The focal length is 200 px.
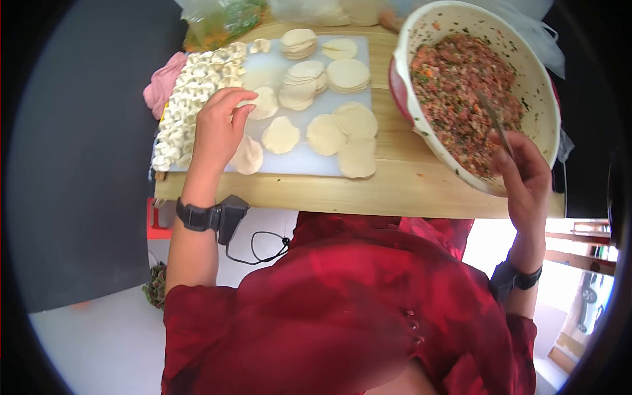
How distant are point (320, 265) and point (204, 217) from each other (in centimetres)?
16.6

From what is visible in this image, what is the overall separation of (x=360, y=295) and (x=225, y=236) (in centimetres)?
20.1

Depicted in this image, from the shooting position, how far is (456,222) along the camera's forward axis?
0.456 meters

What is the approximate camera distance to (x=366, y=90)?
0.308m

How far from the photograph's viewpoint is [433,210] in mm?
301

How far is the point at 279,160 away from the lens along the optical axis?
31.8 centimetres

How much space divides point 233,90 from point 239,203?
158mm

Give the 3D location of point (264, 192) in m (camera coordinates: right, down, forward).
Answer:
(-0.087, -0.009, 0.344)

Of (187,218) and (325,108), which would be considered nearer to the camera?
(187,218)

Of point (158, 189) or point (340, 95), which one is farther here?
point (158, 189)

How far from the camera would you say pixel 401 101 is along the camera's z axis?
0.672 feet

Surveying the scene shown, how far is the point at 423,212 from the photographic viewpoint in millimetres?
306

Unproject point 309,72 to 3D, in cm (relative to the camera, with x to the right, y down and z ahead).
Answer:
(-1.0, -21.0, 29.5)

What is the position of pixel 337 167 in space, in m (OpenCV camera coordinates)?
(0.034, -0.046, 0.306)

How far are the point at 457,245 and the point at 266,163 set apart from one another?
51.3cm

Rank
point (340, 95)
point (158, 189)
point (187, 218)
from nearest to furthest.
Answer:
point (187, 218), point (340, 95), point (158, 189)

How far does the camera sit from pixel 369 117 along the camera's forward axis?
0.996ft

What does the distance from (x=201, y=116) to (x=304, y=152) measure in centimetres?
16.6

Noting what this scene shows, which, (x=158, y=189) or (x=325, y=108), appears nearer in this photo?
(x=325, y=108)

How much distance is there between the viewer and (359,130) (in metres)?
0.302

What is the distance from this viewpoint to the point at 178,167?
13.33 inches

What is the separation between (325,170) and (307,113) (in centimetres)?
10.2

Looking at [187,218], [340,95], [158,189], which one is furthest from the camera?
[158,189]
